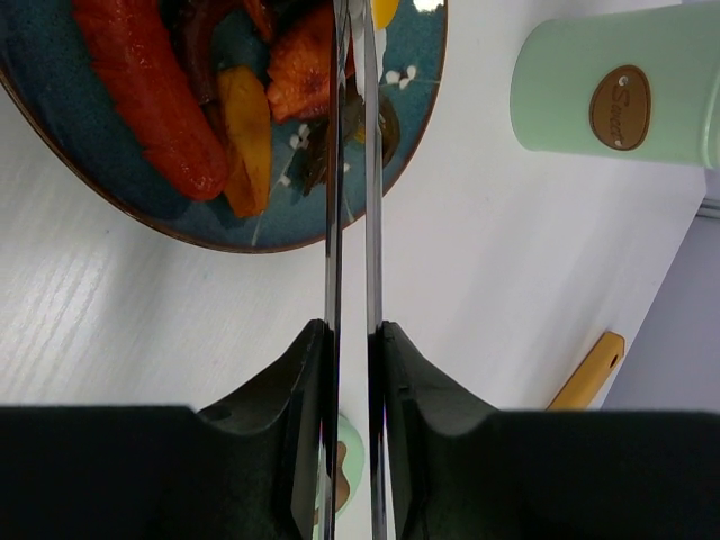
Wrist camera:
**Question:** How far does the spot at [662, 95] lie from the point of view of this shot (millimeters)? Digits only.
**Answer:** 276

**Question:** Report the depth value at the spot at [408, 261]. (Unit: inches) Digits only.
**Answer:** 13.1

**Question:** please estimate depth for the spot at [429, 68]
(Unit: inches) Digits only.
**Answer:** 10.0

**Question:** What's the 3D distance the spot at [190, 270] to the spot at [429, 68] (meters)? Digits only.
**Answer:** 0.176

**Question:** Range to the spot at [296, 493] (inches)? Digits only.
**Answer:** 2.7

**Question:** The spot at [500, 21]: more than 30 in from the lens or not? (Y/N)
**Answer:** N

